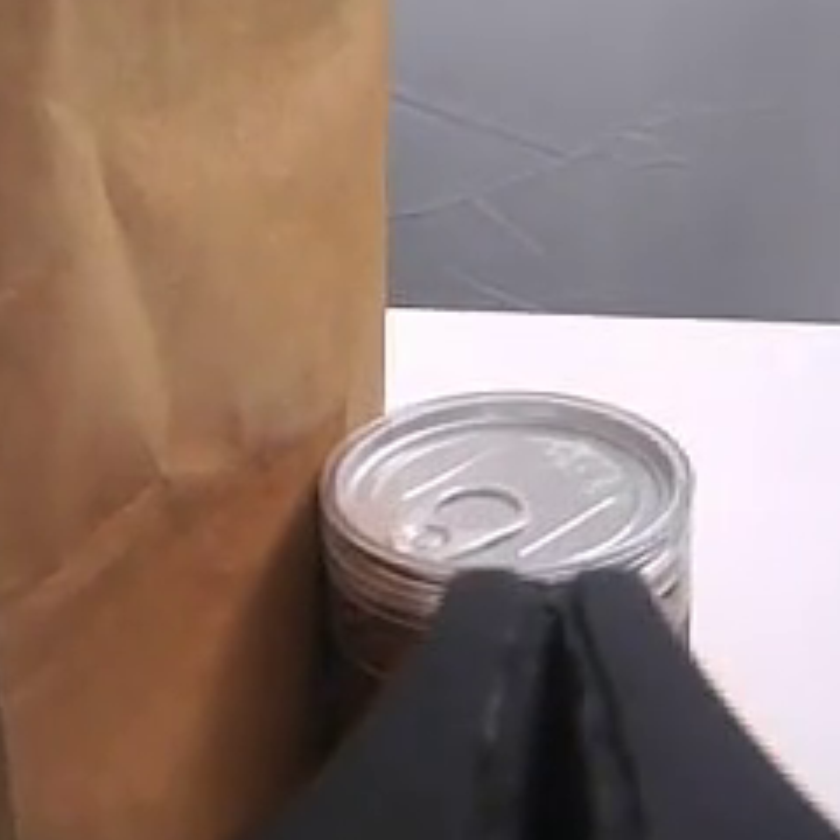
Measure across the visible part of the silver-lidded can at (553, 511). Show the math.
Physical size ≈ 7.2 cm
Endpoints: (323, 540), (691, 494)
Size in the image = √((691 - 323)² + (540 - 494)²) = 371 px
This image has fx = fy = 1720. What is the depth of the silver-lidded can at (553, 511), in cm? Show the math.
Depth = focal length · physical size / size in the image = 1720 · 7.2 / 371 = 33.4 cm
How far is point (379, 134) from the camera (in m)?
0.381
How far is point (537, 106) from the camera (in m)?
1.048
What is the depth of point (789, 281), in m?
1.100
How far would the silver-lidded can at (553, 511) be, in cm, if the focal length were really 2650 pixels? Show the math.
Depth = focal length · physical size / size in the image = 2650 · 7.2 / 371 = 51.4 cm
